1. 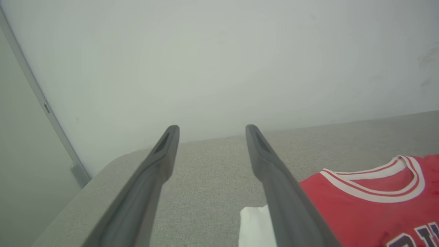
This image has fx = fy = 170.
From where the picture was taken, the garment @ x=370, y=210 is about 8.3 inches away.
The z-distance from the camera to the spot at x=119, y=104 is 25.6 inches.
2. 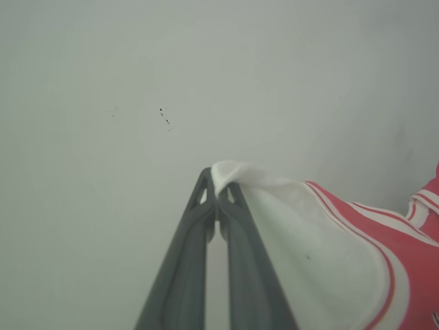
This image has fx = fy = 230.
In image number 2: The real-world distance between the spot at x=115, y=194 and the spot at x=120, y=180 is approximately 1.3 inches.
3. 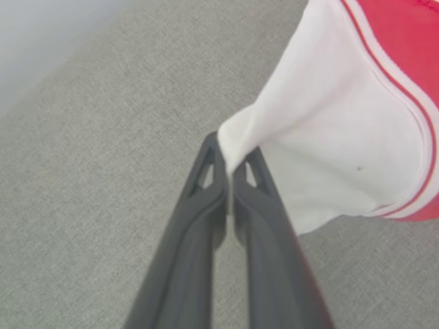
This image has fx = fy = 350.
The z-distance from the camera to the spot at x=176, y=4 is 13.3 inches.
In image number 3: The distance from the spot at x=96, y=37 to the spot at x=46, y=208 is 7.0 inches.
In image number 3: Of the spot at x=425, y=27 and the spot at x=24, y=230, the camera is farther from the spot at x=24, y=230.
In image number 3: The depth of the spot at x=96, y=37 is 14.2 inches.
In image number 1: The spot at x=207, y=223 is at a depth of 9.6 inches.
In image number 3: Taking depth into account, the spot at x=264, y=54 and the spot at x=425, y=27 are 5.2 inches apart.
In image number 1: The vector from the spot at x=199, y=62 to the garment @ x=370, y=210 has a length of 21.9 inches.
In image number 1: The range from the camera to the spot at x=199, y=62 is 22.8 inches.
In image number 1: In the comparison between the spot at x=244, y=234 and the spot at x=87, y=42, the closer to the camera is the spot at x=244, y=234.
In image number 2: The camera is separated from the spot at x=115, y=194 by 18.8 inches.
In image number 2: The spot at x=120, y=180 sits 18.8 inches from the camera.
